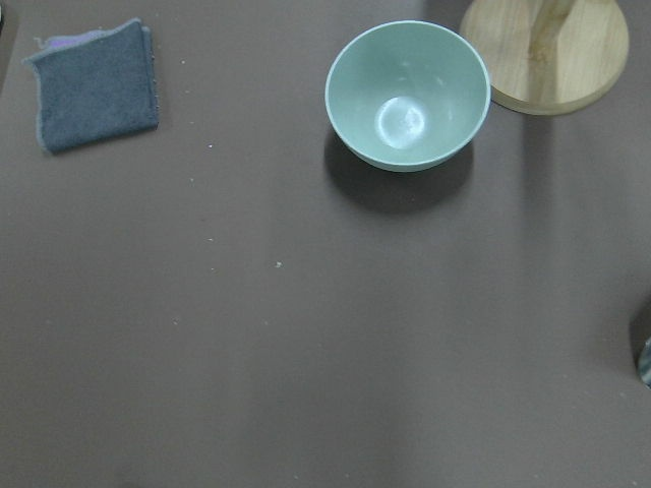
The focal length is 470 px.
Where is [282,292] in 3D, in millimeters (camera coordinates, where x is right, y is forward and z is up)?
(-40, 418, -44)

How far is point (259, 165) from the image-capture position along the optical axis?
0.450 meters

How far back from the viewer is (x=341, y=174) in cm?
43.8

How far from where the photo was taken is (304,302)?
41.3cm

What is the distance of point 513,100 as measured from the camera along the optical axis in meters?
0.426

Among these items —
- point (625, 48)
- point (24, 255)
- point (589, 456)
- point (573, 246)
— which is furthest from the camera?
point (24, 255)

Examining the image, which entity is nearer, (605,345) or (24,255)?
(605,345)

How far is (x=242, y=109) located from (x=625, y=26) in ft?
1.195

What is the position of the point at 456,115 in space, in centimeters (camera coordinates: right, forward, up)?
(11.4, 41.3, 11.2)

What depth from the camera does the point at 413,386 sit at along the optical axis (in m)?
0.385

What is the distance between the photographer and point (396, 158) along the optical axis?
41.7cm

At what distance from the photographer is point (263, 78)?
18.62 inches

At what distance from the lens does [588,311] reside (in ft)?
1.255

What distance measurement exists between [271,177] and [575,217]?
27.2cm

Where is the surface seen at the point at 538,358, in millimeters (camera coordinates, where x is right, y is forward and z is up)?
(171, 379, -93)

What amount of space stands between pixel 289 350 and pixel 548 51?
1.171ft

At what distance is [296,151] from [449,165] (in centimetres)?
14.3

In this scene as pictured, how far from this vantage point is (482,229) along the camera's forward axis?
1.344ft

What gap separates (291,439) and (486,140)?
0.312m

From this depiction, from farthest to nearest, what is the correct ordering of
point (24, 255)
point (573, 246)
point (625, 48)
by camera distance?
point (24, 255) → point (625, 48) → point (573, 246)

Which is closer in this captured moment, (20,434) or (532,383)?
(532,383)

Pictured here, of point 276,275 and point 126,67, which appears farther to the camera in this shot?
point 126,67

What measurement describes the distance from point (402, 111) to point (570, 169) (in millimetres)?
156
